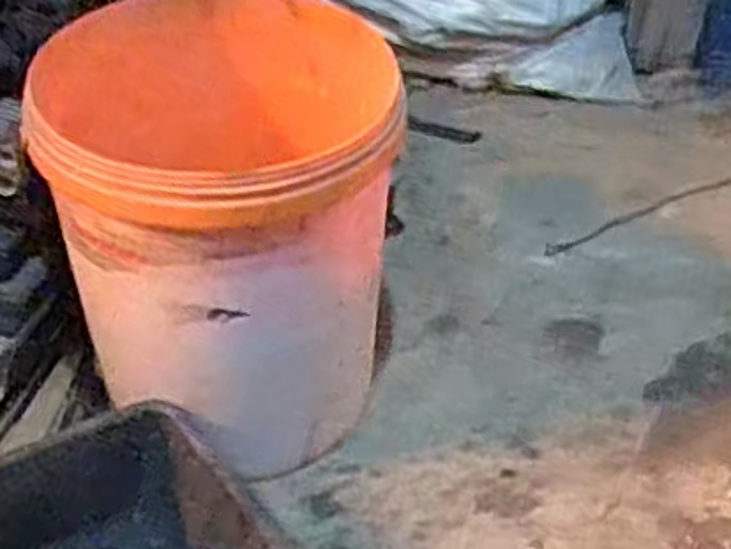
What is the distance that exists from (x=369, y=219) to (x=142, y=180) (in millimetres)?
207

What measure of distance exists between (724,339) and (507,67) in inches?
21.17

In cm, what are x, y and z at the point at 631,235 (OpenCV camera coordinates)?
(32.1, -4.7, 124.5)

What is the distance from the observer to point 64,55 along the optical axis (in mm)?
879

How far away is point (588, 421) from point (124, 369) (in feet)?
1.47

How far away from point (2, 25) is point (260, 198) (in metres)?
0.34

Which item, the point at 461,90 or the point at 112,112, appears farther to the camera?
the point at 461,90

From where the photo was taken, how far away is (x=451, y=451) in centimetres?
100.4

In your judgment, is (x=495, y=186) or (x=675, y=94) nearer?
(x=495, y=186)

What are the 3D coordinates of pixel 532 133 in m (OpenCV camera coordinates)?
(0.230, -0.194, 1.423)

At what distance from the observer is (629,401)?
1.03 metres

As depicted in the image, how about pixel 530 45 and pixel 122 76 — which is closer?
pixel 122 76

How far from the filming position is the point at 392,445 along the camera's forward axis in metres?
1.01

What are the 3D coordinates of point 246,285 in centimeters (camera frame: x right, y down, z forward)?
(-9.1, 0.8, 79.8)

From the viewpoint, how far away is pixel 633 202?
51.05 inches

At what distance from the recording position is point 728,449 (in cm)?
101.6

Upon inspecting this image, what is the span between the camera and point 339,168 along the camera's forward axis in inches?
30.61

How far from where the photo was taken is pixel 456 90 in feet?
5.12

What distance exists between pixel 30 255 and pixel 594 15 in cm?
87.5

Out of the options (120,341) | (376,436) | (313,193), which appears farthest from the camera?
(376,436)

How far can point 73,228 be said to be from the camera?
0.83 m

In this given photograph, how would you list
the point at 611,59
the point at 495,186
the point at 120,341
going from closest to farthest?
the point at 120,341, the point at 495,186, the point at 611,59

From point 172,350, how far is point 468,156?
63.4cm
